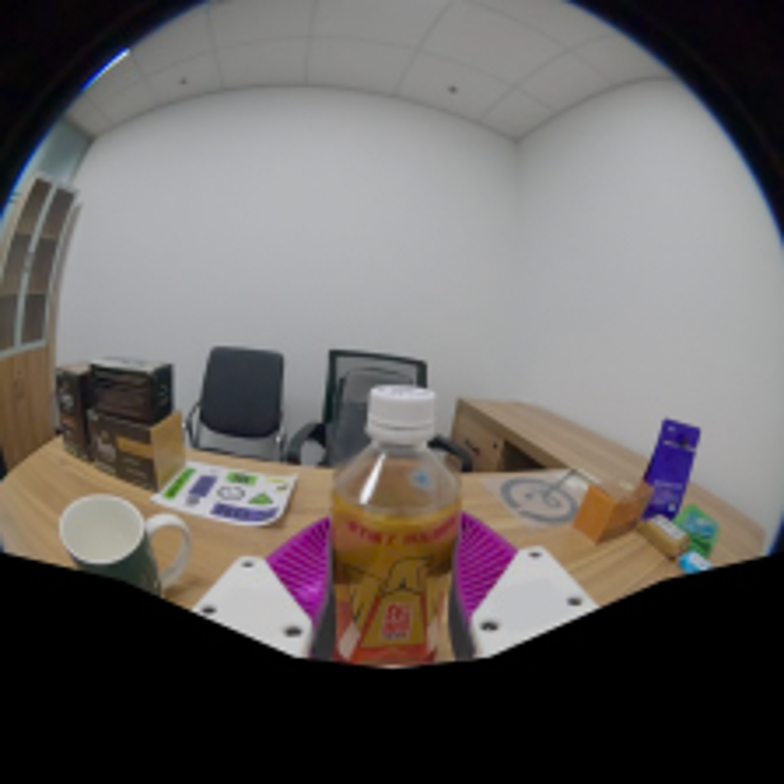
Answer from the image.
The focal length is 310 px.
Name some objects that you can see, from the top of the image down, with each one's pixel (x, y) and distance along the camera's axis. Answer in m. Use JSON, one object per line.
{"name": "black office chair", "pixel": [351, 379], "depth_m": 1.129}
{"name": "black office chair", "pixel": [243, 390], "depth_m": 1.226}
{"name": "wooden cabinet", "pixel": [477, 432], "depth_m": 1.186}
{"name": "sticker sheet", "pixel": [225, 495], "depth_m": 0.360}
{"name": "orange box", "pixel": [607, 512], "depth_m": 0.336}

